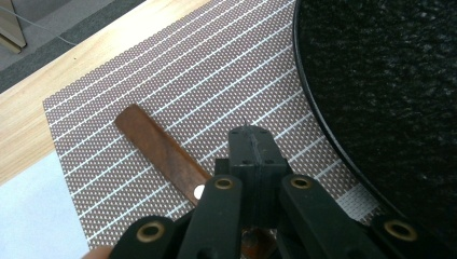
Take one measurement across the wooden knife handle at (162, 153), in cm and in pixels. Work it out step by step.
Actual span: about 1.6 cm
Endpoints: (153, 163), (175, 140)
Apparent span = sqrt((175 - 153)^2 + (163 - 140)^2) = 32 px
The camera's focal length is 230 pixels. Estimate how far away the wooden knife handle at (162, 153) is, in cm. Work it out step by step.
Distance from the camera = focal length * actual span / apparent span = 230 * 1.6 / 32 = 11.5 cm
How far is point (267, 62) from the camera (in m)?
0.136
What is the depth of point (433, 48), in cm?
10.8
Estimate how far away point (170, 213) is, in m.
0.114
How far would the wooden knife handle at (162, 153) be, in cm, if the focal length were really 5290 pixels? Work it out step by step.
Distance from the camera = focal length * actual span / apparent span = 5290 * 1.6 / 32 = 264.5 cm
